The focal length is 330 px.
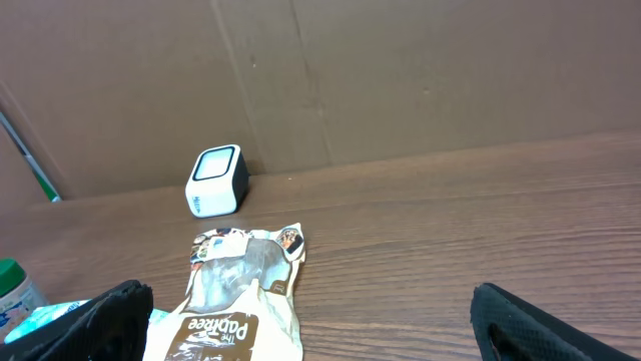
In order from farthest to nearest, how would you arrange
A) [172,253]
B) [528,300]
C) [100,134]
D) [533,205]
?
[100,134], [172,253], [533,205], [528,300]

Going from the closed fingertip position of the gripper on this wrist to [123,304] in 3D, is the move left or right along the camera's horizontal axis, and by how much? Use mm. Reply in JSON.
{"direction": "left", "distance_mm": 49}

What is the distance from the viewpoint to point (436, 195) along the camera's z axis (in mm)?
472

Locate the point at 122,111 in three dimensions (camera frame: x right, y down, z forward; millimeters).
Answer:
(-438, -151, 725)

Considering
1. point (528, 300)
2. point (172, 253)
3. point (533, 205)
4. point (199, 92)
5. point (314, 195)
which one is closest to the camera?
point (528, 300)

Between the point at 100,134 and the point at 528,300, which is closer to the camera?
the point at 528,300

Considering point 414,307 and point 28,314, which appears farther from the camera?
point 28,314

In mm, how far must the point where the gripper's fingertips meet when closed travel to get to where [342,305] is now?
254

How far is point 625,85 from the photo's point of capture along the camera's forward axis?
0.487 m

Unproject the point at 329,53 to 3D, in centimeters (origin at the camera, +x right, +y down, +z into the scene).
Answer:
(2.0, -21.6, 56.1)

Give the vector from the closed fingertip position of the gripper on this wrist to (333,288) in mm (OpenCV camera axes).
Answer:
(17, 84, 259)

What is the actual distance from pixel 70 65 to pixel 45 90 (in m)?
0.120

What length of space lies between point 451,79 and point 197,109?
49.1 centimetres

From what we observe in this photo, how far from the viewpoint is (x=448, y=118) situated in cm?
56.8

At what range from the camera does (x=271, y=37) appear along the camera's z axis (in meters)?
0.569

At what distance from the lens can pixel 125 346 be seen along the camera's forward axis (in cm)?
8.3

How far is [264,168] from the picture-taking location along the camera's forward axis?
0.706m

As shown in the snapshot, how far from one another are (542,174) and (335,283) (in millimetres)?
334

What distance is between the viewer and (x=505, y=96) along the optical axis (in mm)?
530

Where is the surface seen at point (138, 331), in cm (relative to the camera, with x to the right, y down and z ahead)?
(-4.9, 4.2, 8.8)

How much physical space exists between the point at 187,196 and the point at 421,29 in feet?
1.559

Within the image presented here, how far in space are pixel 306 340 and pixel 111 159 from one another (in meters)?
0.743

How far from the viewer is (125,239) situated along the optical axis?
22.78 inches

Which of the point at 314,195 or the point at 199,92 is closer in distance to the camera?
the point at 314,195

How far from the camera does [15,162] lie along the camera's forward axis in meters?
0.908

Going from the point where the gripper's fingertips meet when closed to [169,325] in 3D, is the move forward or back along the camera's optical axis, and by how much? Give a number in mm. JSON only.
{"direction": "forward", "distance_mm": 198}

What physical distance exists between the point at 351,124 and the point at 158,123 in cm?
42.9
